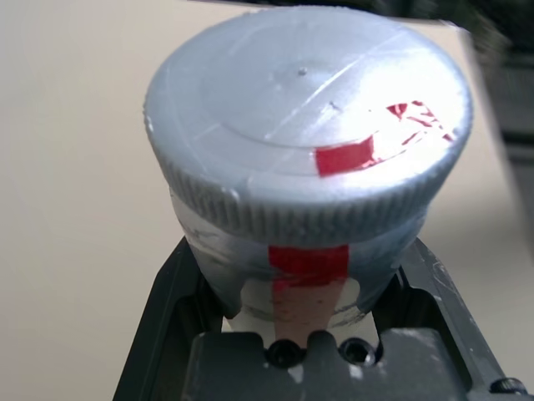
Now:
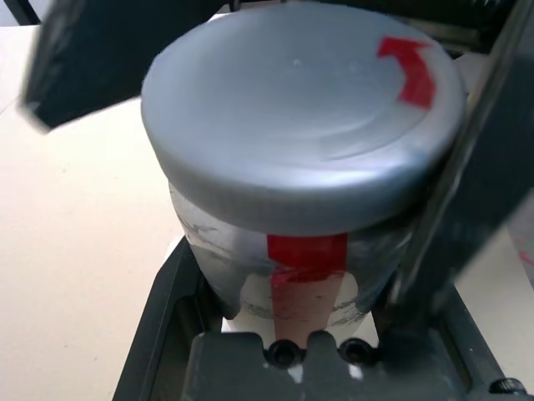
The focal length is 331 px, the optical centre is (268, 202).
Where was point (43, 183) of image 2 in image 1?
[125, 139]
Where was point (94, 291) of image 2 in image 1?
[165, 237]
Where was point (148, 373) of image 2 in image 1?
on the gripper
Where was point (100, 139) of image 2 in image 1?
hidden
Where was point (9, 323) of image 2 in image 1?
[93, 248]
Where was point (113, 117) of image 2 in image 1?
hidden
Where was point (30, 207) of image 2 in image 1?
[113, 157]
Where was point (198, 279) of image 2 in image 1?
on the gripper
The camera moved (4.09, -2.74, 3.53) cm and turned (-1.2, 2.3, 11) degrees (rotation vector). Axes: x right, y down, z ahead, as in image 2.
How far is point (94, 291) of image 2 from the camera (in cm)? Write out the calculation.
Same point in image 1: (165, 237)
Lens distortion: small
Without the rotation = (165, 237) rotated by (1.2, -2.3, -11) degrees = (159, 251)
Shift in x = 159 - 94 = 65 px
Pixels from centre = 159 - 268 = -109 px
Depth = (focal length * move right - pixels from centre * move ahead) / shift = (331 * 4.09 - (-109) * 3.53) / 65 = (1353.79 - (-384.77)) / 65 = 1738.56 / 65 = 26.7 cm
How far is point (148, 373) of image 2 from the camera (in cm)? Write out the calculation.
Same point in image 1: it moves with the camera, so can't triangulate
Depth by eye ~ 6.6 cm
